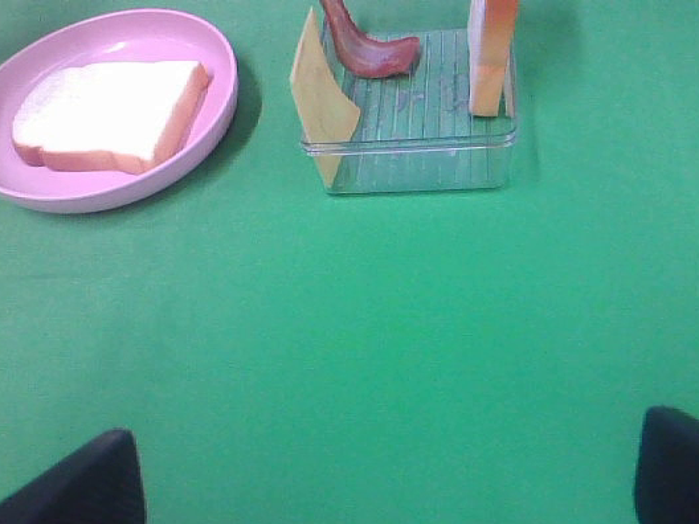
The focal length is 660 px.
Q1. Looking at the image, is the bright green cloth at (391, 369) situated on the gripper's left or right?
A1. right

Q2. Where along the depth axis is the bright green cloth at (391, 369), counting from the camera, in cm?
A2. 36.9

